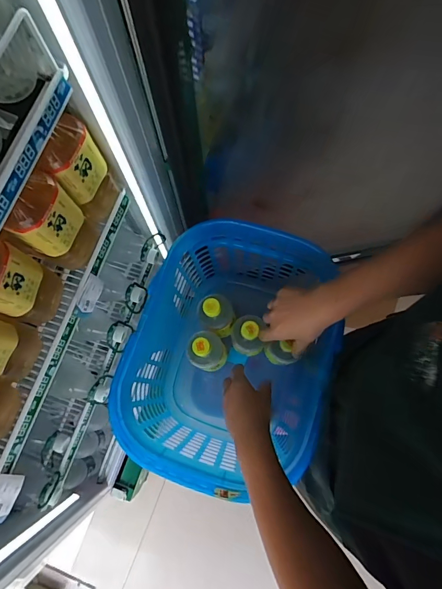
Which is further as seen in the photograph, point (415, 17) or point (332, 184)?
point (332, 184)

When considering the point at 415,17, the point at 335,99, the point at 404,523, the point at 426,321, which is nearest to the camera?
the point at 404,523

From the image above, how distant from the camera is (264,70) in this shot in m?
0.592

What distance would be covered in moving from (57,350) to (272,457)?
34.5 centimetres

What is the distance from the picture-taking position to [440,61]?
21.60 inches

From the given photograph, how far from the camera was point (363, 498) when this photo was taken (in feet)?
0.885

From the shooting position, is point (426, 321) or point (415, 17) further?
point (415, 17)

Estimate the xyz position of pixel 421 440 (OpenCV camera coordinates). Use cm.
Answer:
(13.6, 10.0, 25.1)

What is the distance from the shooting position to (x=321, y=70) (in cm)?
58.7

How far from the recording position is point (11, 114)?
0.365 metres

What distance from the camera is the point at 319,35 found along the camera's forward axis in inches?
21.09

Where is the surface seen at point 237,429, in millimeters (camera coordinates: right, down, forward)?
(22, 177, 485)

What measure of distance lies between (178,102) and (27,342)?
0.381m

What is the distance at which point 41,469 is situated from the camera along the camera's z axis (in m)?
0.733

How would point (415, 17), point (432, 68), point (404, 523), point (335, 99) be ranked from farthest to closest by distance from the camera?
1. point (335, 99)
2. point (432, 68)
3. point (415, 17)
4. point (404, 523)

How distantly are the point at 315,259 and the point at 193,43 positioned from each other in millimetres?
362

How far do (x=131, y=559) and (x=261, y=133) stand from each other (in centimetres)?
137.9

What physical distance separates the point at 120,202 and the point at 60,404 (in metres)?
0.462

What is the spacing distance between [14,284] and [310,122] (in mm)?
555

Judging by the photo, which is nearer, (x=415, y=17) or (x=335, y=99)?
(x=415, y=17)

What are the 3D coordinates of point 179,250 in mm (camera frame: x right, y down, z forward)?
(-70, -74, 623)

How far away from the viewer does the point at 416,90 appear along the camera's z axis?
0.597 meters

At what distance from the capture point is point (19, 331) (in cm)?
49.5
